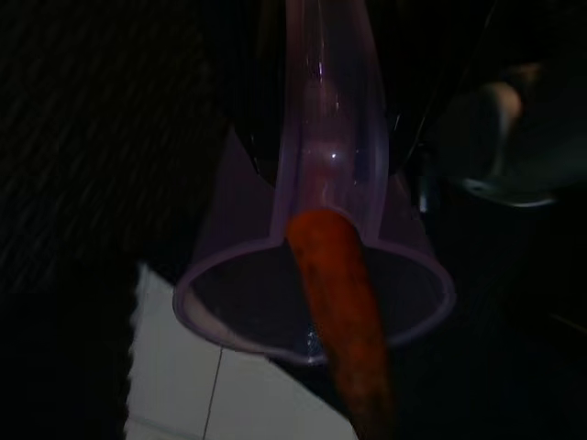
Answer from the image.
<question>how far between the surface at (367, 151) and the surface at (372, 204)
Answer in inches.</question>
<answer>about 0.4 in</answer>
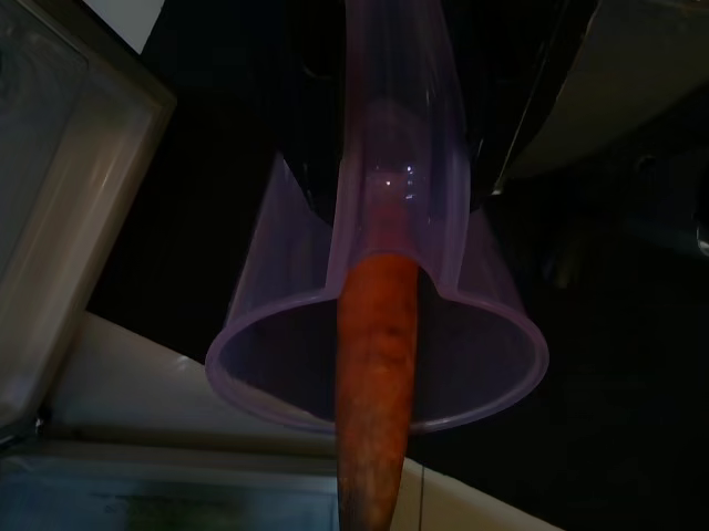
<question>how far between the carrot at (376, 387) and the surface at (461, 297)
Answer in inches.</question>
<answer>about 1.1 in</answer>
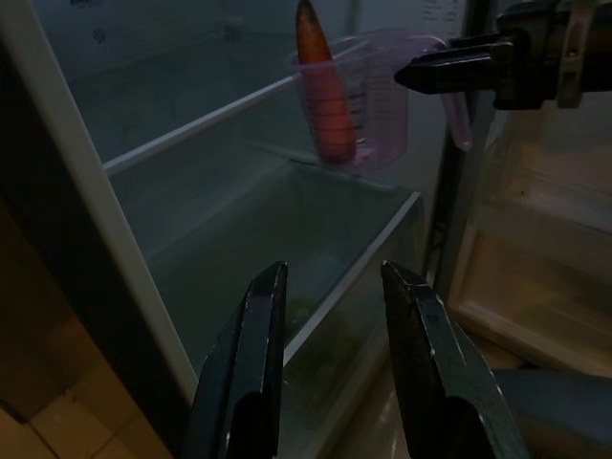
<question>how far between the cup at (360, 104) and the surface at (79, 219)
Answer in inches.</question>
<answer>about 9.7 in</answer>
